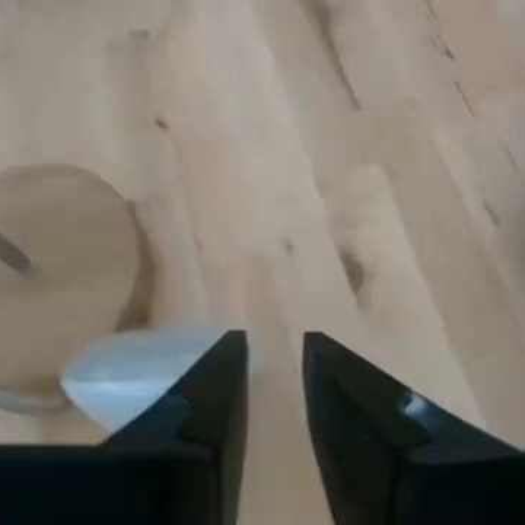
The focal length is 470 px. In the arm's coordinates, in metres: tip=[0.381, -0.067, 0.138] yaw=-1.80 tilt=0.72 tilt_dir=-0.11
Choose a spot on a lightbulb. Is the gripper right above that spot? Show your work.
Lightbulb: pixel (134, 374)
Spot straight below the gripper: (282, 399)
Error right in the image ≈ -0.061 m
Error up in the image ≈ 0.005 m
Image right, in the arm's axes = (cos(yaw), sin(yaw)) = (cos(-1.80), sin(-1.80)) = (-0.227, -0.974)
Image up, in the arm's axes = (-sin(yaw), cos(yaw)) = (0.974, -0.227)
Move = error right × image right + error up × image up = -0.061 × (-0.227, -0.974) + 0.005 × (0.974, -0.227) = (0.019, 0.058) m
Goal = tip + move = (0.381, -0.067) + (0.019, 0.058) = (0.400, -0.009) m
Length of the move = √(0.019² + 0.058²) = 0.061 m
Lined up (within 0.02 m)? 0.061 ≥ 0.02, so no
